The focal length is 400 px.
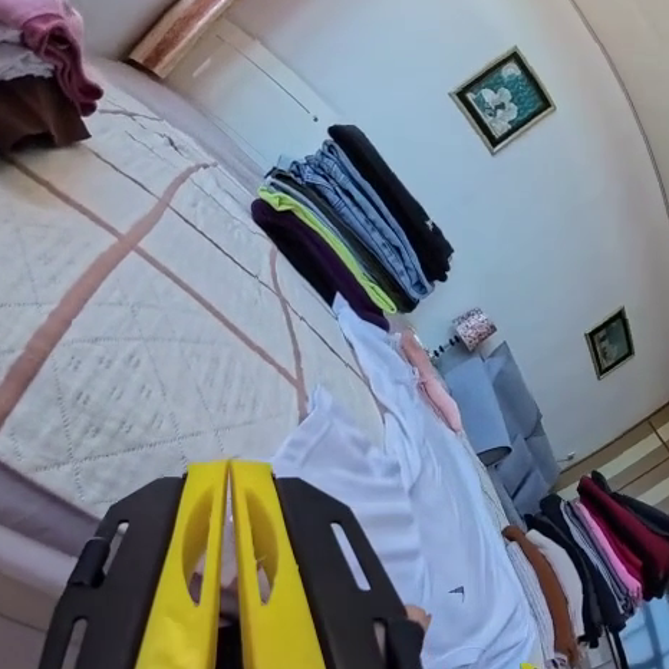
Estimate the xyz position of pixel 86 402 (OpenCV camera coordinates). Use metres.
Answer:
(-0.124, 0.029, 0.176)

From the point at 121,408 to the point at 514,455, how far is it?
3390mm

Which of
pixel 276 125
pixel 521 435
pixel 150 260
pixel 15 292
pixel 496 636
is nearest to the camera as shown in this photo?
pixel 15 292

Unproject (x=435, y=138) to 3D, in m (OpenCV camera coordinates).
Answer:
(0.640, -1.175, 2.356)

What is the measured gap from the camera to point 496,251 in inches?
107.31

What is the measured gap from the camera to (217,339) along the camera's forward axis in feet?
0.94

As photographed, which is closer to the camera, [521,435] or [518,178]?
[518,178]

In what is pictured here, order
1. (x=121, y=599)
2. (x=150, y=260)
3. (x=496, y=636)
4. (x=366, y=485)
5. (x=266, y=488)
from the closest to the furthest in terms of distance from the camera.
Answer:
(x=121, y=599) < (x=266, y=488) < (x=150, y=260) < (x=366, y=485) < (x=496, y=636)

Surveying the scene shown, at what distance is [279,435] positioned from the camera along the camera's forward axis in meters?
0.28

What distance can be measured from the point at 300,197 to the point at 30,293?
25.34 inches

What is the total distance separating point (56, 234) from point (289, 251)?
572 millimetres

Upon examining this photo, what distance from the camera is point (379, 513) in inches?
13.53

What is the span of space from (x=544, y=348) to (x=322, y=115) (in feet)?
7.54

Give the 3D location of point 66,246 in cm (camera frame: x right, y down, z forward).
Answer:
(-15.7, -6.6, 21.6)

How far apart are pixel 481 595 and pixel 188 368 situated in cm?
51.1

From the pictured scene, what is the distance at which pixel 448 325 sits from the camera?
2916mm

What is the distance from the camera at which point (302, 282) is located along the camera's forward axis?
0.73 meters

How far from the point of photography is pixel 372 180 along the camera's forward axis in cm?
75.7

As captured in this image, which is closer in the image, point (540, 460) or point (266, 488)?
point (266, 488)

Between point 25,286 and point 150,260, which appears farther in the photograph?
point 150,260

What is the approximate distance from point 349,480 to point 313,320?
0.29 m

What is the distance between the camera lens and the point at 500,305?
9.552ft

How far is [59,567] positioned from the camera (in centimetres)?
17.1
